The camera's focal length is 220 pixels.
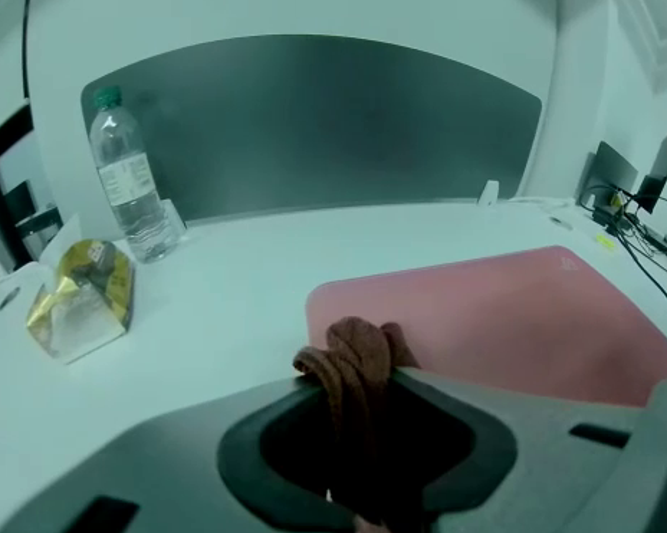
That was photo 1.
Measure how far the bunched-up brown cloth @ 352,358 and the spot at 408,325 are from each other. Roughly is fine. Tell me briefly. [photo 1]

9 cm or so.

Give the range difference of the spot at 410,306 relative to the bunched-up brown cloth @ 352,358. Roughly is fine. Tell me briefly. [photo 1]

Just about 9 cm.

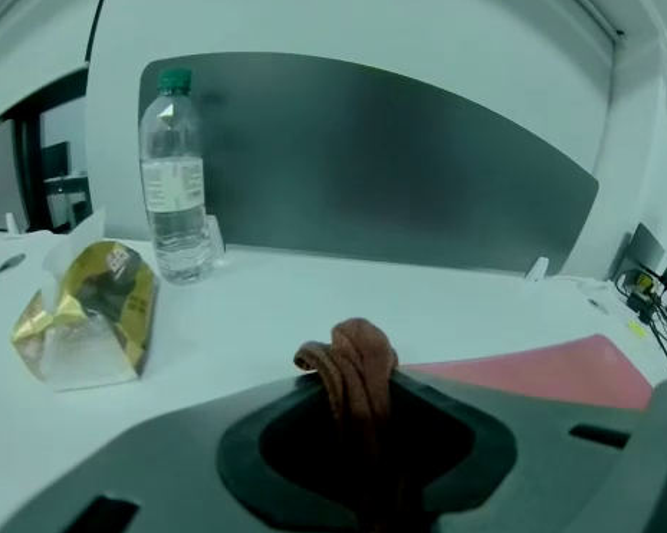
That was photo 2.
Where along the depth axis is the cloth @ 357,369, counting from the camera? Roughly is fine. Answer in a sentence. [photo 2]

The camera is 9 cm from the cloth @ 357,369.

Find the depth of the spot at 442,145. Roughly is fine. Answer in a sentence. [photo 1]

It's roughly 31 cm from the lens.

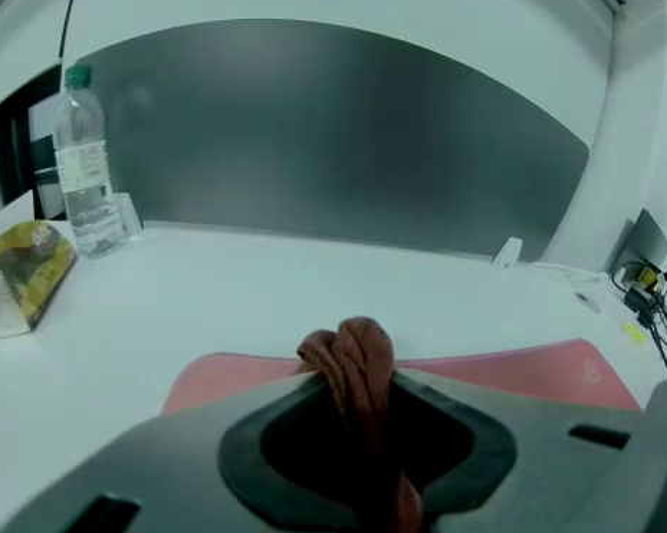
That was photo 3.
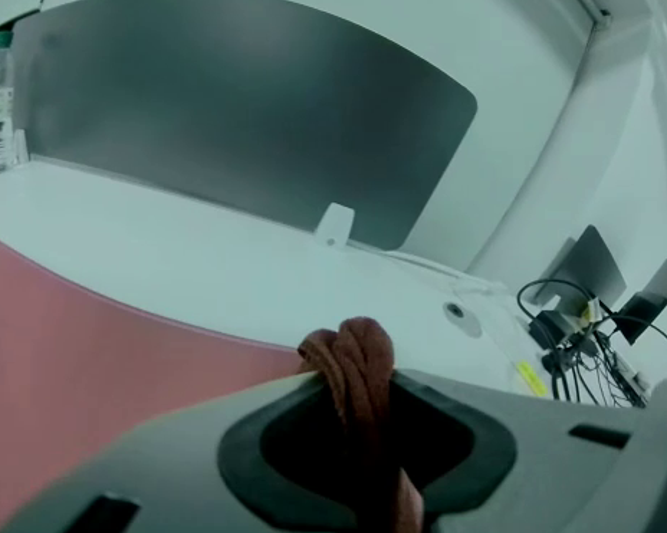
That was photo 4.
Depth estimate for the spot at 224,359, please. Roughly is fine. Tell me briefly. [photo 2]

16 cm.

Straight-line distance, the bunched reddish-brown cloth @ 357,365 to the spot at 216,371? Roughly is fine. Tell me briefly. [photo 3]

Around 10 cm, point to point.

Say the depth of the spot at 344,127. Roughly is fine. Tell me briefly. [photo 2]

Depth: 22 cm.

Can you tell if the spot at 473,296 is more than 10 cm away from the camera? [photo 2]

yes

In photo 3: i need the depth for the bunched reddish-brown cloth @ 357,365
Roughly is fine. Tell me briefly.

10 cm from the camera.

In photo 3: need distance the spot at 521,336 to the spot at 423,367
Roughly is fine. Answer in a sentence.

The distance is about 14 cm.

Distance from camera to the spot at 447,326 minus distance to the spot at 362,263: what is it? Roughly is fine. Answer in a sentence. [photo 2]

My estimate is -10 cm.

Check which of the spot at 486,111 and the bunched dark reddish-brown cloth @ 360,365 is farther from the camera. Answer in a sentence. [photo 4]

It's the spot at 486,111.

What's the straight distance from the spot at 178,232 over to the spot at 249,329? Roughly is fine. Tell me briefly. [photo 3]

About 21 cm apart.

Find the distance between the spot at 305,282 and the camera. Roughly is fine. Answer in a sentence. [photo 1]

I'd say 22 cm.

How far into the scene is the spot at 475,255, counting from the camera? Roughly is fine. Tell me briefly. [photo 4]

About 63 cm.

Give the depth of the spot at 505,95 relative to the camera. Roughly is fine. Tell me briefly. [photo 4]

About 36 cm.

